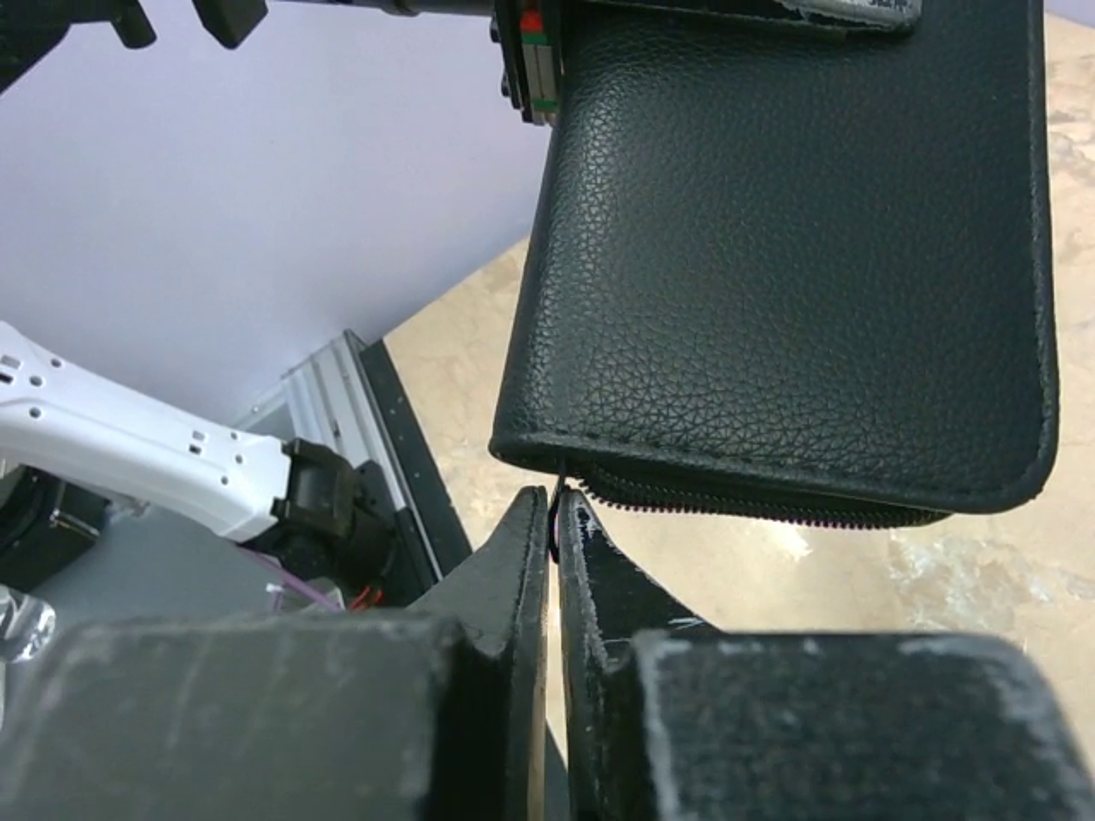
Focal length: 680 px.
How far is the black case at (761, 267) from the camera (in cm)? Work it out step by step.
Actual size ≈ 10.4 cm
Edge pixels: (526, 274), (1049, 260)
Size in pixels = sqrt((1049 - 526)^2 + (274 - 260)^2) = 523 px
Distance = focal length * actual size / size in pixels = 680 * 10.4 / 523 = 13.5 cm
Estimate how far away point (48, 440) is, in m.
0.36
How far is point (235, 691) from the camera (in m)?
0.03
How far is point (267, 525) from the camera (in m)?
0.46
